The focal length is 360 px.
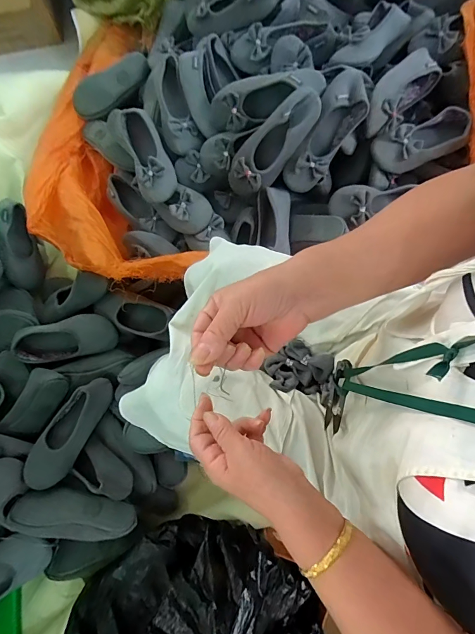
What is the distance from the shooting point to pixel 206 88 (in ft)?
2.879

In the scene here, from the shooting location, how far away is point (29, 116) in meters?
1.157

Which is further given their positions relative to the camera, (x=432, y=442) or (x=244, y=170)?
(x=244, y=170)

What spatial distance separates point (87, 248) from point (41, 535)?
22.53 inches

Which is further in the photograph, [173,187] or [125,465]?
[173,187]

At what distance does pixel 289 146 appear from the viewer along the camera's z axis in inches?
29.14

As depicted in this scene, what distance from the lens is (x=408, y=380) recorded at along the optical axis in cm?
29.8

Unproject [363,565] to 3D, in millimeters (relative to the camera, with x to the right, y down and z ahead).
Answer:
(101, 199, 286)

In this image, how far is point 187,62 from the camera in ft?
2.754

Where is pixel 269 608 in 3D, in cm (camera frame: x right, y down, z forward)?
(5.2, 47.8, 58.4)

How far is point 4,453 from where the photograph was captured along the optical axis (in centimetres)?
73.9

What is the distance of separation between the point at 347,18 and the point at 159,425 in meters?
1.207

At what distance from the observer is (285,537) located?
0.312 m

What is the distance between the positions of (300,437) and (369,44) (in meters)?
0.865

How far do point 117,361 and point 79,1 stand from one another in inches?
52.34

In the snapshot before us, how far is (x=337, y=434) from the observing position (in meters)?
0.426

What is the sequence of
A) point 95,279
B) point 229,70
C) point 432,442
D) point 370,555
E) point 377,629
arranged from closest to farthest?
point 432,442, point 377,629, point 370,555, point 95,279, point 229,70

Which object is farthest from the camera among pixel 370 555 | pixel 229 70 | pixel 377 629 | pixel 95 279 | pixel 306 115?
pixel 229 70

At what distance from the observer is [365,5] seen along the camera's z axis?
1.026 meters

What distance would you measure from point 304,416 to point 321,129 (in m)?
0.595

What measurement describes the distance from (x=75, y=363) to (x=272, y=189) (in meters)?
0.587

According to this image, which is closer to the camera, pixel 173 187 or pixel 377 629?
pixel 377 629

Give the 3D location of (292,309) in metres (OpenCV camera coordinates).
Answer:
(0.049, -0.007, 0.313)
